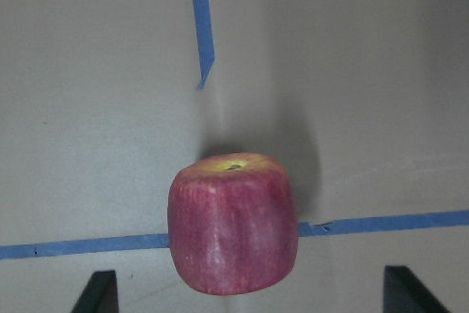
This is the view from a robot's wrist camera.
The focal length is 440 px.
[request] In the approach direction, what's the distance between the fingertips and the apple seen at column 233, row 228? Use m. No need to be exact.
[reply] About 0.07 m.
